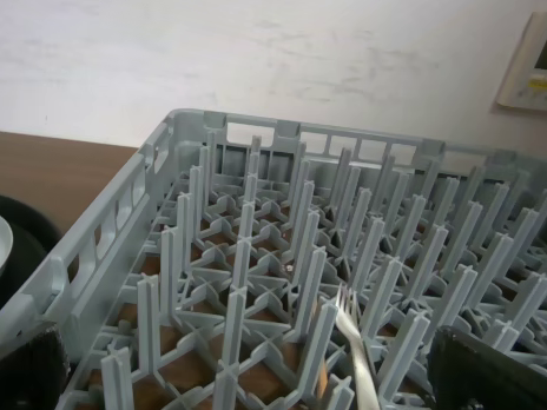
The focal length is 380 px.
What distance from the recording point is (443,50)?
21.52 inches

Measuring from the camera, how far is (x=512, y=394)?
0.230 ft

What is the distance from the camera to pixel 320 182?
0.526 meters

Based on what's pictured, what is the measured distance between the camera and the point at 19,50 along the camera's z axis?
0.536 meters

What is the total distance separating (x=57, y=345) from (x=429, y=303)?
34.1 cm

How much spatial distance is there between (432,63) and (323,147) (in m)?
0.197

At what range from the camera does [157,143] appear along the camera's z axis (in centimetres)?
38.7

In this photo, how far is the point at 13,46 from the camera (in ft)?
1.750

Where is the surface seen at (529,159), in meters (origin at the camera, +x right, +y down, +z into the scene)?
(0.323, -0.058, 0.504)

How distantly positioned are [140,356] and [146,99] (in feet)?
1.418

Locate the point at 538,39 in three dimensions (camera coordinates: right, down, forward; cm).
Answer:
(35.4, -22.2, 53.4)

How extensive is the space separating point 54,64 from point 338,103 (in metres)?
0.430

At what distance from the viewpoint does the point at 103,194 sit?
0.275 metres

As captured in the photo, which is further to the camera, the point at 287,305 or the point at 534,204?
the point at 534,204

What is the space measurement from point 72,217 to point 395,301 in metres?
0.351

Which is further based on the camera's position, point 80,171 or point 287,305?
point 80,171

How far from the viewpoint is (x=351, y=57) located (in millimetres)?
550

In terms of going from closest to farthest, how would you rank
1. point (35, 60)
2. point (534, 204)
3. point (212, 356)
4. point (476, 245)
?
point (212, 356), point (476, 245), point (534, 204), point (35, 60)

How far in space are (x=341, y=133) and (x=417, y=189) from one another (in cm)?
12.2

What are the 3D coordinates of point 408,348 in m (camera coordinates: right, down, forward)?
(0.083, 0.088, 0.242)

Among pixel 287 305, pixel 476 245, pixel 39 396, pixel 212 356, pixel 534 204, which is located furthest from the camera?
pixel 534 204

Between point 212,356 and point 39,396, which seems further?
point 212,356

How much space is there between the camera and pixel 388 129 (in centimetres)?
60.2
